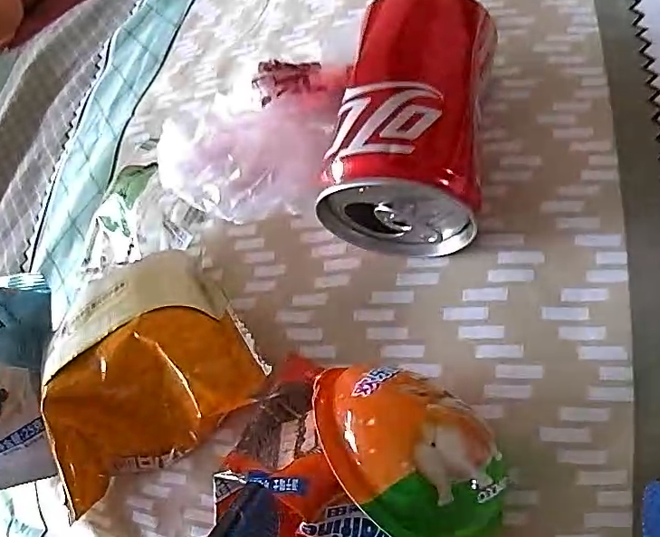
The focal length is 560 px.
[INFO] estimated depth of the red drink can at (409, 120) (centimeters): 16.6
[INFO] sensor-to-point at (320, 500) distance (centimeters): 14.4
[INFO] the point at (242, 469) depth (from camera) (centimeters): 16.2
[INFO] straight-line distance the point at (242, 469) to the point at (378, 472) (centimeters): 4.9
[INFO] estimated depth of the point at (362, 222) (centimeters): 19.2
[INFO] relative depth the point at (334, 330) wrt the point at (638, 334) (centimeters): 5.2
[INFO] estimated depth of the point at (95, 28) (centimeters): 46.4
